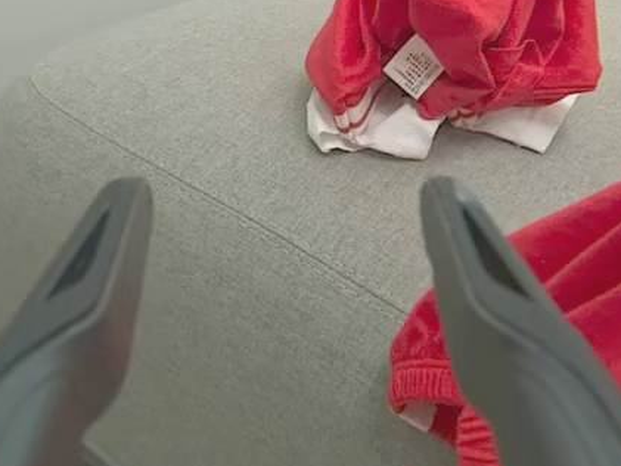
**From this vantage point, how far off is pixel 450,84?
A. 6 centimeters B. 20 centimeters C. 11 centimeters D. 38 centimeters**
D

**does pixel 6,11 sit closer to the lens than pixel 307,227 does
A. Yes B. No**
B

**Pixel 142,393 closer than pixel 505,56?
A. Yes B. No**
B

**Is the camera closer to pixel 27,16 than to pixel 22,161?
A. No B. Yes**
A

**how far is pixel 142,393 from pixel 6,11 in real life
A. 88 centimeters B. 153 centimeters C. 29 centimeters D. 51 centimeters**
D

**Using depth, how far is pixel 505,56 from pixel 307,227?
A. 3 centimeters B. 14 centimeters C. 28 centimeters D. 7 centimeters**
B

